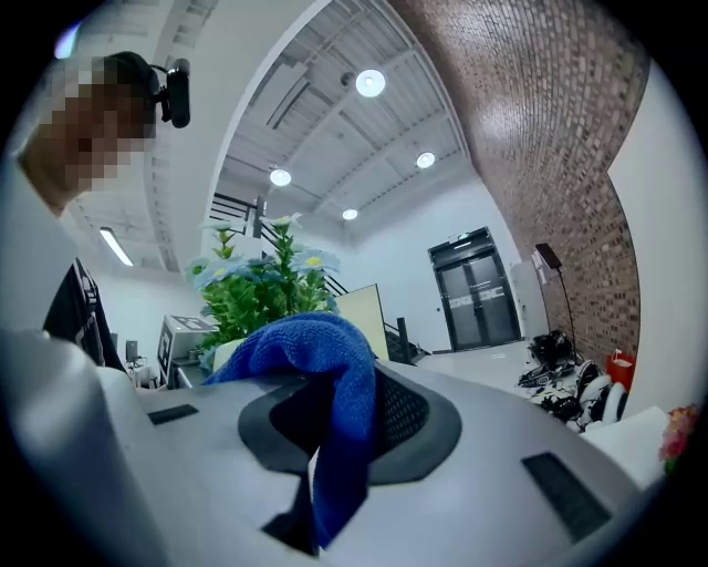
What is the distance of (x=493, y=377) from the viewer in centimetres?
214.7

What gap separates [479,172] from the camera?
396.7 centimetres

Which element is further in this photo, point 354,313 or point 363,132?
point 363,132

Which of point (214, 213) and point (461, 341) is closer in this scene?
point (214, 213)

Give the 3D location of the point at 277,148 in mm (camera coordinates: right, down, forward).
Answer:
(-2287, -3961, 3993)

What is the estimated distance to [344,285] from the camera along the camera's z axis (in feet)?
21.98

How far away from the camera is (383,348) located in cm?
234.2

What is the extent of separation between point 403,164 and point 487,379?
21.381ft

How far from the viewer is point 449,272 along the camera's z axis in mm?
4892

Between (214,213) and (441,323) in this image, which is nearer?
(214,213)

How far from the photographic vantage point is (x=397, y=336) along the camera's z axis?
4987mm

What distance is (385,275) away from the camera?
6278 mm

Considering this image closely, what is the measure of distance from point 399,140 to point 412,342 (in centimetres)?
649.4

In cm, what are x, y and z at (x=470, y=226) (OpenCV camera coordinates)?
(361.3, -168.5, 441.6)

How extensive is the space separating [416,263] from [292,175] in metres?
5.24

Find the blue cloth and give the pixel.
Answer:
[337,382]

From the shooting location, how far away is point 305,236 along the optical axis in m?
5.98

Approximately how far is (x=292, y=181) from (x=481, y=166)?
603.9 centimetres
